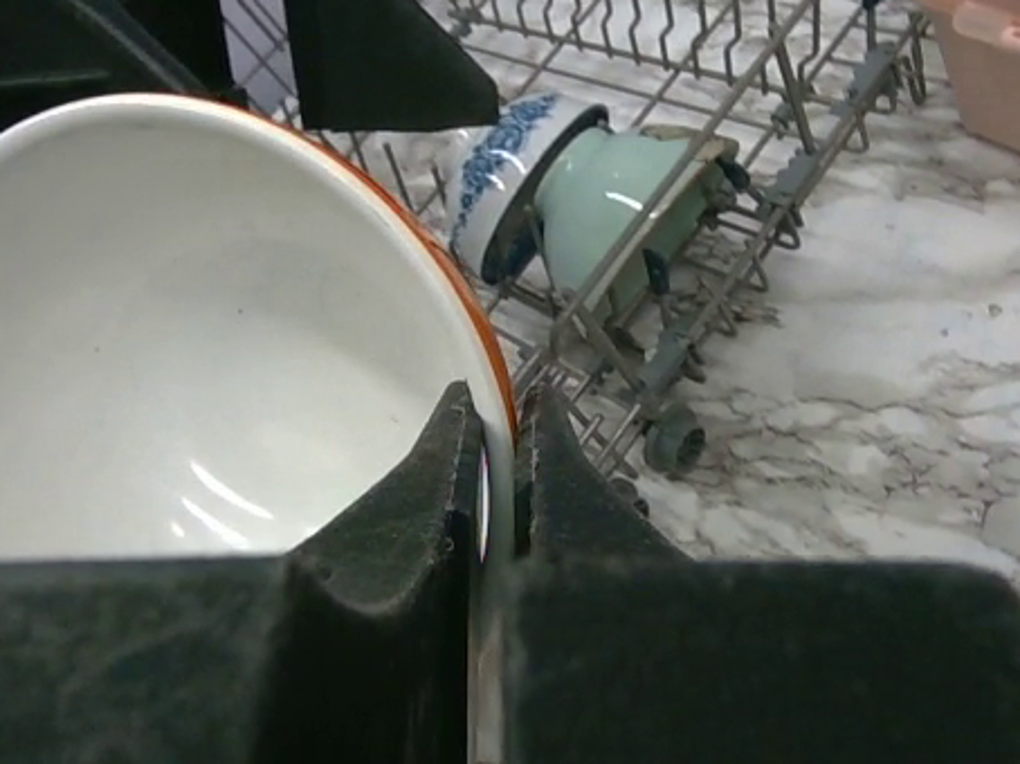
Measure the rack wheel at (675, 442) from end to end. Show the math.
True size ≈ 3.3 cm
Edge pixels: (675, 403), (675, 470)
Size in the image = 470 - 403 = 67 px
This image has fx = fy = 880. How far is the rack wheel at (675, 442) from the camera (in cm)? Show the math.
Depth = focal length * true size / size in the image = 880 * 3.3 / 67 = 43.3 cm
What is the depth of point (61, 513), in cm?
16.8
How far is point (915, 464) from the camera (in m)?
0.407
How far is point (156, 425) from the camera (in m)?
0.177
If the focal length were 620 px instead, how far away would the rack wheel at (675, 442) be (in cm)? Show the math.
Depth = focal length * true size / size in the image = 620 * 3.3 / 67 = 30.5 cm
